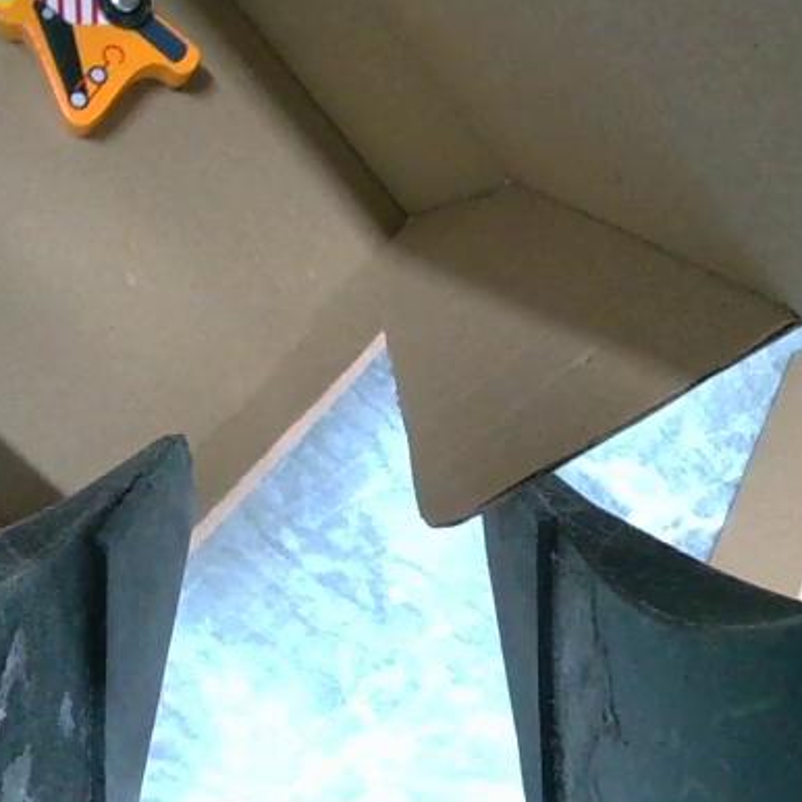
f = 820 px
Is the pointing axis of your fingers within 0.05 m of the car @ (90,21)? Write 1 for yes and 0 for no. 0
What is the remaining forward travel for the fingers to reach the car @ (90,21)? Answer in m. about 0.154 m
